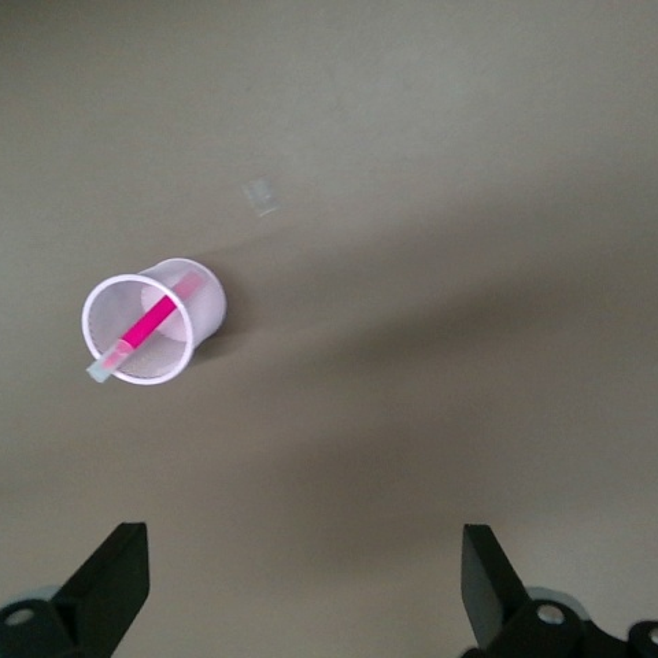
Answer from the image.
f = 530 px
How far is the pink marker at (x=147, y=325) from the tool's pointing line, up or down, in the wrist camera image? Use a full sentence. In the end effector frame, the vertical misalignment between the approach axis and the pink marker at (x=147, y=325) is 0.046 m up.
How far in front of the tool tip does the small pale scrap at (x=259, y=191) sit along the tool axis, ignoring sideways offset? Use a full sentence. The forward distance from the fingertips along the tool axis to the small pale scrap at (x=259, y=191) is 0.314 m.
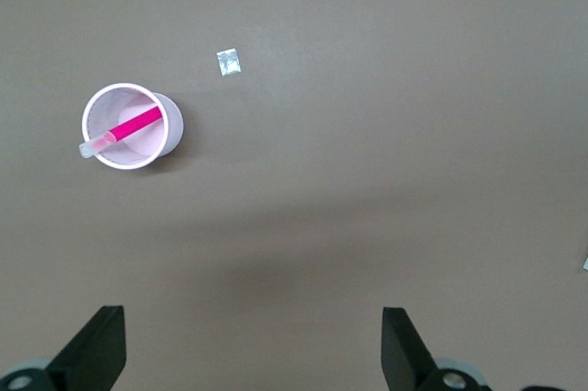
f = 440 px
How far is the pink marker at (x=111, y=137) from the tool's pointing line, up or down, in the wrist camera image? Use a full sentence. In the end effector frame, the vertical misalignment between the approach axis and the pink marker at (x=111, y=137) is 0.053 m up.
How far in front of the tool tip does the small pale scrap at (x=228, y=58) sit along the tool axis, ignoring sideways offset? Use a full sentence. The forward distance from the fingertips along the tool axis to the small pale scrap at (x=228, y=58) is 0.388 m.
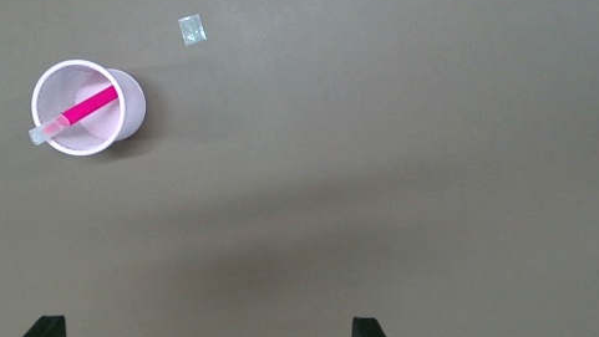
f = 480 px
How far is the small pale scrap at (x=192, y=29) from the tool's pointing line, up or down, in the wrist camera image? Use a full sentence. In the end effector frame, the vertical misalignment between the approach axis and the small pale scrap at (x=192, y=29) is 0.158 m up.
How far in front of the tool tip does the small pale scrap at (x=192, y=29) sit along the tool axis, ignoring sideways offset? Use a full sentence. The forward distance from the fingertips along the tool axis to the small pale scrap at (x=192, y=29) is 0.380 m.
